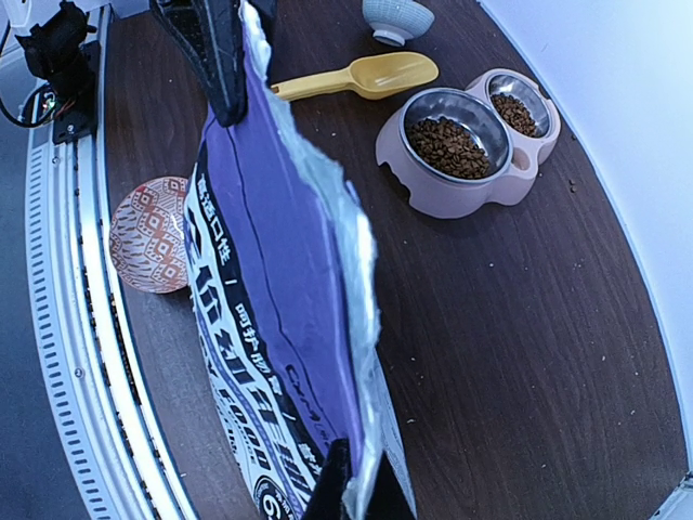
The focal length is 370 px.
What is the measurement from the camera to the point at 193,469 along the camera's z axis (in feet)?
1.00

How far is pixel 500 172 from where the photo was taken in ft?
1.25

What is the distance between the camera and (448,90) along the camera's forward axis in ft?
1.36

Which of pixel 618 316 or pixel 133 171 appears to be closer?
pixel 133 171

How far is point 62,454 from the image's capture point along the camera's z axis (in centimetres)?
27.4

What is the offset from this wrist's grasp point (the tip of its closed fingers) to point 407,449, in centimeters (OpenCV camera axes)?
(5.7, 14.6, 25.6)

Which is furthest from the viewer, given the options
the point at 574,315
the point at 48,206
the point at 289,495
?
the point at 574,315

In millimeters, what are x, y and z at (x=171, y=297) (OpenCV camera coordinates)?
(-189, 42, 352)

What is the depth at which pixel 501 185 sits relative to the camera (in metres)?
0.42

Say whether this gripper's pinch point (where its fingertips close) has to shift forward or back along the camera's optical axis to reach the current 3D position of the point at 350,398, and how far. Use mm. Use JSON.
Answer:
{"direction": "back", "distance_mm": 19}

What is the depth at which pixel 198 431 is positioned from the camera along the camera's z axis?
319 mm

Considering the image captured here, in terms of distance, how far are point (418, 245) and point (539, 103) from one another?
0.30 meters

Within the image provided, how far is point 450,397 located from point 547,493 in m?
0.20

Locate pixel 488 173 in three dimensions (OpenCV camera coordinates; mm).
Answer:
(162, -99, 407)

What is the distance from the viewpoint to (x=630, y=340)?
1.430 feet

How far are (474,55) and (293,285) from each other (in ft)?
2.02

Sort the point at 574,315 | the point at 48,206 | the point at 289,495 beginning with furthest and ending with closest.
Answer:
the point at 574,315
the point at 48,206
the point at 289,495

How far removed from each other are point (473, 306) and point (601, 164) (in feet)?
1.25

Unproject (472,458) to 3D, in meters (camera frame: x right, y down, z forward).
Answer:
(0.135, 0.225, 0.354)

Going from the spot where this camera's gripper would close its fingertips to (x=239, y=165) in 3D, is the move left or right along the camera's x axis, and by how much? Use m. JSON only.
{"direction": "left", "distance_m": 0.036}

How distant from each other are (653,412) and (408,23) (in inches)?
27.73

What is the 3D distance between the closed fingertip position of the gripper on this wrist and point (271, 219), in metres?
0.07

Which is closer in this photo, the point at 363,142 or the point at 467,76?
the point at 363,142

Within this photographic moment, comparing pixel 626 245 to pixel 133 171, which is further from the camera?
pixel 626 245

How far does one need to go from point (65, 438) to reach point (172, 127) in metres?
0.39

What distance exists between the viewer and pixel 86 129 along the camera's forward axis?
1.234ft

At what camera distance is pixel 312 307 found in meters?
0.08
